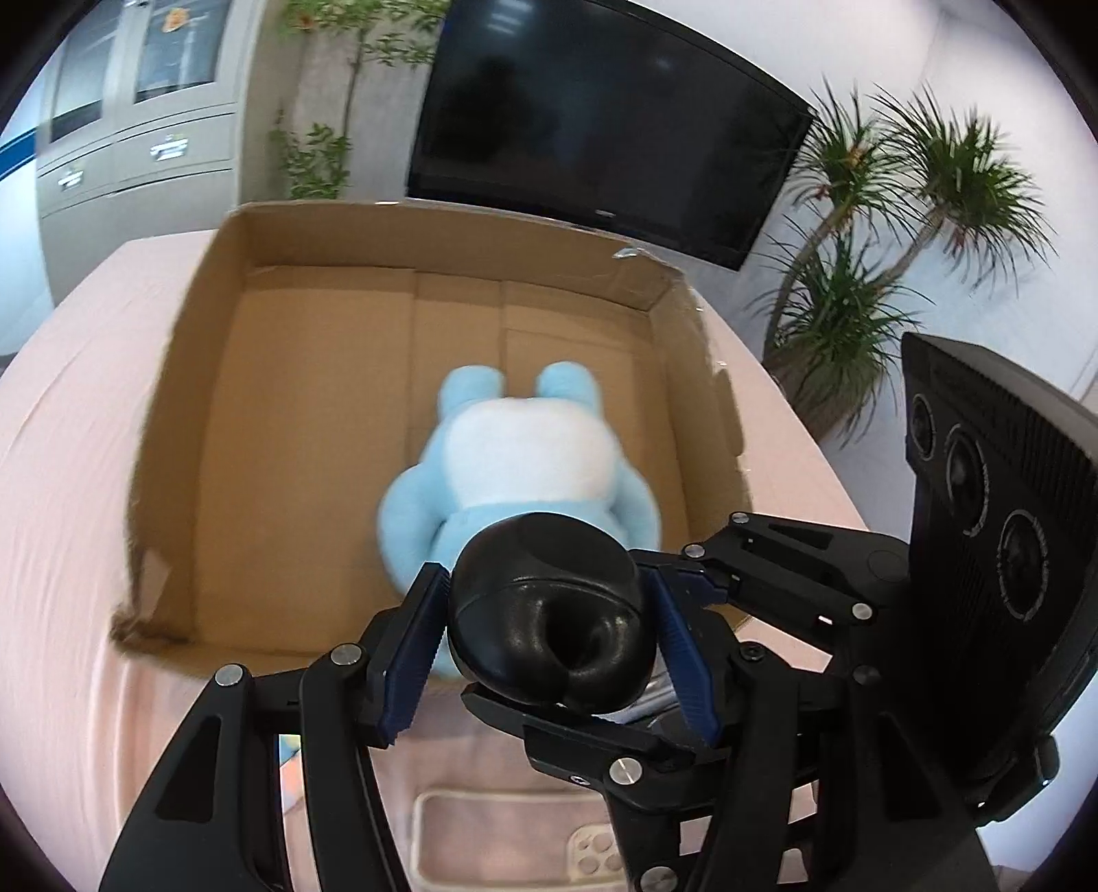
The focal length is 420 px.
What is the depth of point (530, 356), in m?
0.357
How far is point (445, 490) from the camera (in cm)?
23.7
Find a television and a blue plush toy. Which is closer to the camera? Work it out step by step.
Television: at (604, 123), depth ≈ 78.5 cm
Blue plush toy: at (528, 447), depth ≈ 23.2 cm
Comparison: 23.2 < 78.5
Answer: blue plush toy
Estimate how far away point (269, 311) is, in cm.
28.4
